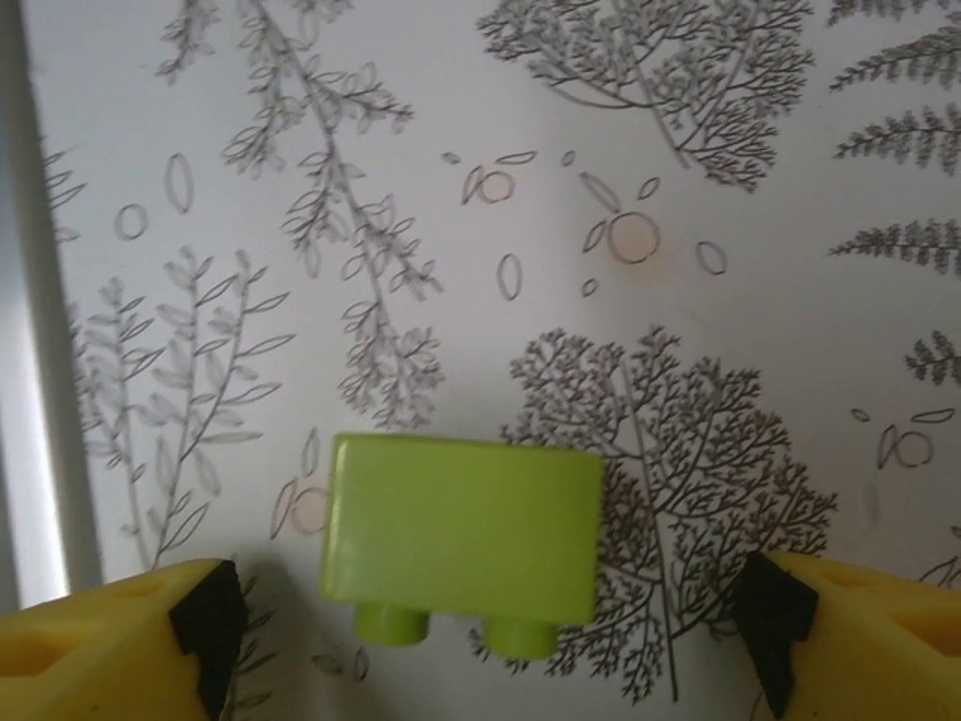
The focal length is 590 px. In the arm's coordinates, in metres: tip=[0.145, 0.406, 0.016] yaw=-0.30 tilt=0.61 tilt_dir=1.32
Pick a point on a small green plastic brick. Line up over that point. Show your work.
Small green plastic brick: pixel (448, 526)
Where the gripper would land: (492, 583)
Error right in the image ≈ -0.004 m
Error up in the image ≈ 0.012 m
Image right, in the arm's axes = (cos(yaw), sin(yaw)) = (cos(-0.30), sin(-0.30)) = (0.955, -0.296)
Image up, in the arm's axes = (-sin(yaw), cos(yaw)) = (0.296, 0.955)
Move = error right × image right + error up × image up = -0.004 × (0.955, -0.296) + 0.012 × (0.296, 0.955) = (0.000, 0.013) m
Goal = tip + move = (0.145, 0.406) + (0.000, 0.013) = (0.145, 0.419) m
Distance to move = √(0.000² + 0.013²) = 0.013 m
Lined up before moving (within 0.02 m)? 0.013 < 0.02, so yes
